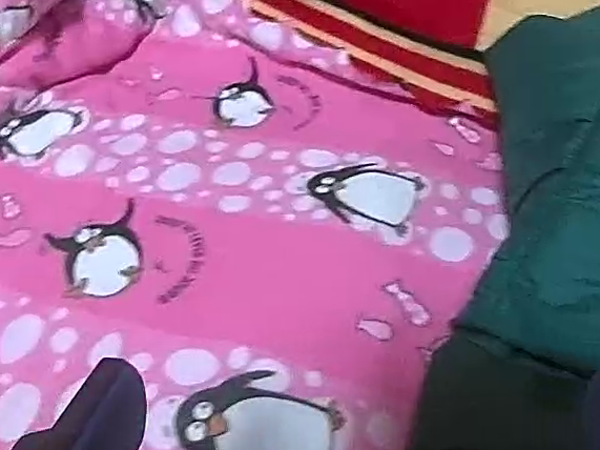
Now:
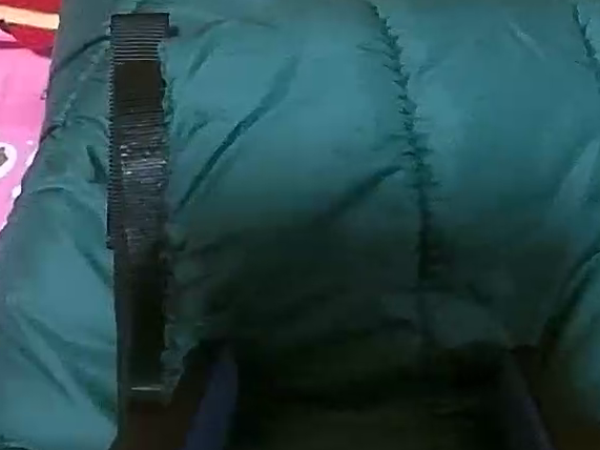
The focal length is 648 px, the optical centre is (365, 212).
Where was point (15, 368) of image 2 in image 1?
[537, 311]
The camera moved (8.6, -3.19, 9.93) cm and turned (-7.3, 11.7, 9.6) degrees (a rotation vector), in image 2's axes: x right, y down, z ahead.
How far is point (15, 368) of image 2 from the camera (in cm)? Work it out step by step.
In image 1: (537, 311)
Lens distortion: too large to triangulate
Depth by eye ≈ 11.4 cm
